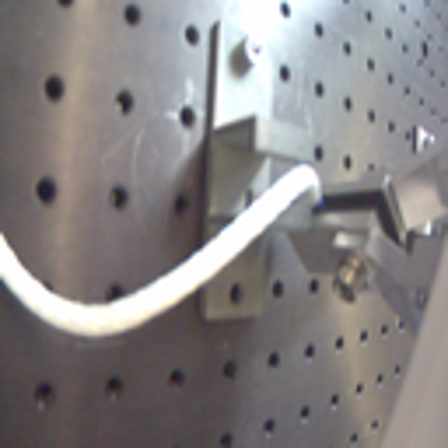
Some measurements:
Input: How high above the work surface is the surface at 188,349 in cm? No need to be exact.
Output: 0
